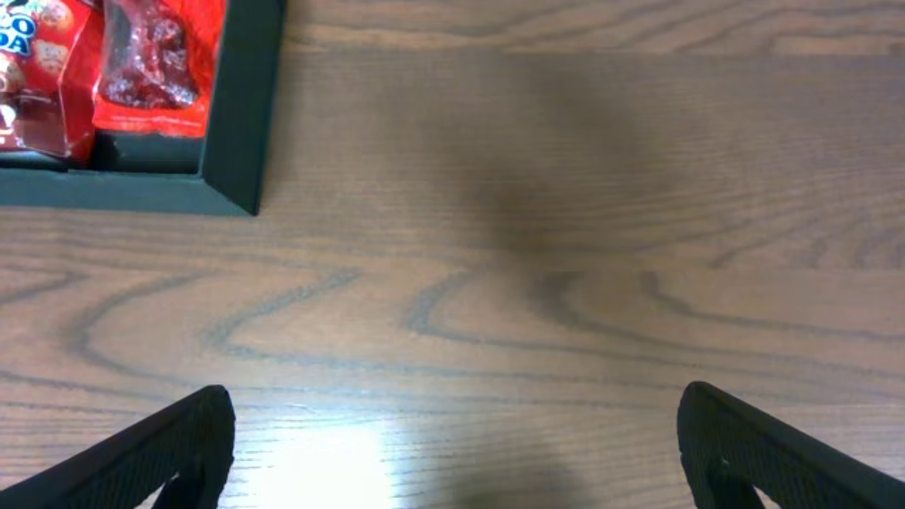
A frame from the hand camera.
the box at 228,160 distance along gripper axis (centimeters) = 21.2
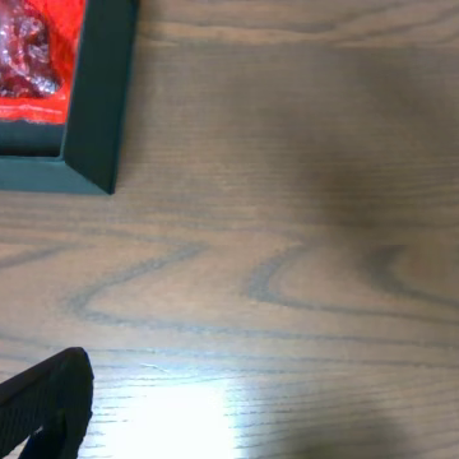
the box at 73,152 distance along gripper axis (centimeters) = 19.0
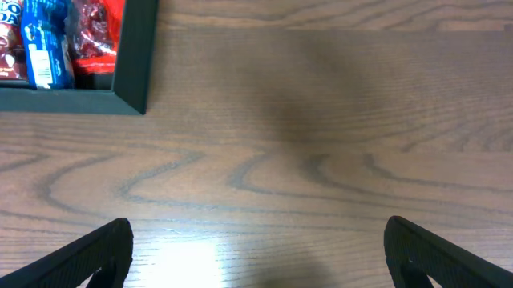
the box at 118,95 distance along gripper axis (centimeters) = 18.5
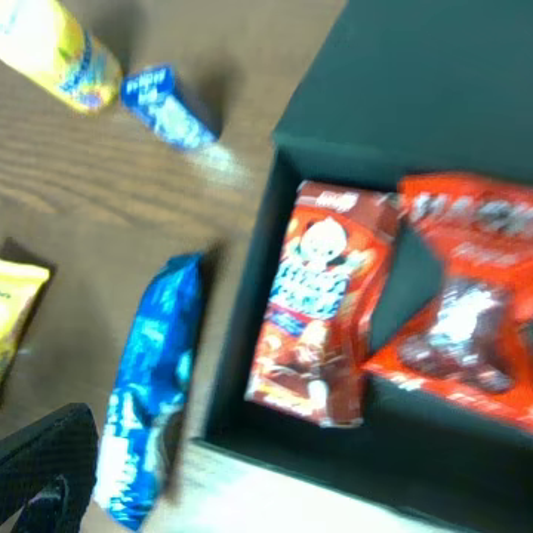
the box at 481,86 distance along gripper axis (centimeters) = 26.3
